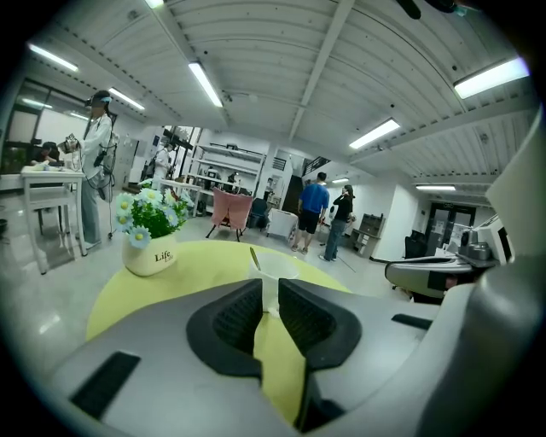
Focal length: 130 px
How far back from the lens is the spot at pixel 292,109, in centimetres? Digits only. 239.4
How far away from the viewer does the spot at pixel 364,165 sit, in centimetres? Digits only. 381.0
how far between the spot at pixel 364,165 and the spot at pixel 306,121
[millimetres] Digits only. 2702
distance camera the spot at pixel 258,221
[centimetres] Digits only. 380.5
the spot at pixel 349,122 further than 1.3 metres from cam Yes
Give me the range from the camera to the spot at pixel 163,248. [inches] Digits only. 8.9
